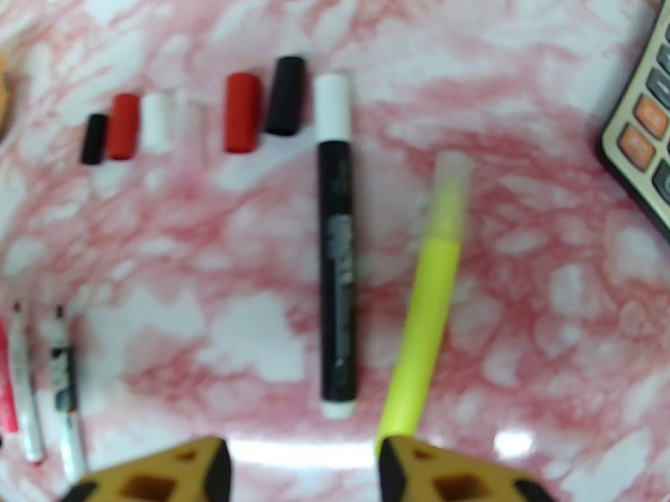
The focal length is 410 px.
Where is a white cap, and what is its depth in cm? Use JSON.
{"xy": [332, 107], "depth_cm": 16.1}
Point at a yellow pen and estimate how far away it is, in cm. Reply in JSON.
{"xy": [426, 306], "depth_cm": 14.7}
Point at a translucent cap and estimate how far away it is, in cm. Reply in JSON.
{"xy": [449, 179], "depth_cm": 14.7}
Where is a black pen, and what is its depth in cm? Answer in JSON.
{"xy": [336, 245], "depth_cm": 15.7}
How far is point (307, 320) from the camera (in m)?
0.17
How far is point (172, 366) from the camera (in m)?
0.20
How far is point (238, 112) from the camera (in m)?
0.17
